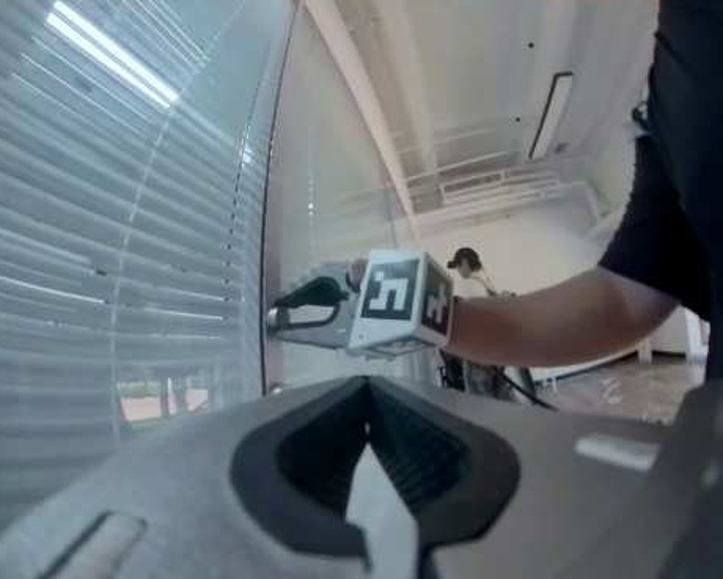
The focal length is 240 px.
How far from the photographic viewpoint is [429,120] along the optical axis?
7.709ft

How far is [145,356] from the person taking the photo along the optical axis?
0.168 metres

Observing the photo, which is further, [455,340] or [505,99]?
[505,99]

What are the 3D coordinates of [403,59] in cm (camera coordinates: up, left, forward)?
(214.3, -42.9, 161.9)

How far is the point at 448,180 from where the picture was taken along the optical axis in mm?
3185

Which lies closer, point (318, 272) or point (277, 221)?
point (318, 272)

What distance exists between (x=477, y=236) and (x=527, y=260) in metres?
0.821

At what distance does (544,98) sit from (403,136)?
72.01 inches

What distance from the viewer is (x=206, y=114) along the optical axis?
0.774ft

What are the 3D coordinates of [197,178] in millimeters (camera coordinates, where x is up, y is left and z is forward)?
(131, 200, 231)

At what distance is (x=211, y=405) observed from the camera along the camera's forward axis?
22.4cm

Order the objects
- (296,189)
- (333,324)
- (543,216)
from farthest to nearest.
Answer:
(543,216)
(296,189)
(333,324)

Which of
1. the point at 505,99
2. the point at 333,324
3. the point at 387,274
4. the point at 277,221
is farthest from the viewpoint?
the point at 505,99

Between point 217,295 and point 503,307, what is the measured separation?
0.320 m

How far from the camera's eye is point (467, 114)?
7.345 feet

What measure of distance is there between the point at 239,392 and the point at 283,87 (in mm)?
610

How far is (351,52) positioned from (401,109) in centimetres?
102.5

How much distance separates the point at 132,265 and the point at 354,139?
1010mm

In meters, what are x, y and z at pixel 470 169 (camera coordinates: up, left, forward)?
(1.756, -1.658, 3.108)

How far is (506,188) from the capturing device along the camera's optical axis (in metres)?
2.893

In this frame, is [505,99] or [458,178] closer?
[505,99]

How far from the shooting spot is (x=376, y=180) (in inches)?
48.45

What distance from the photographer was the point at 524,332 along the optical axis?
0.224 metres
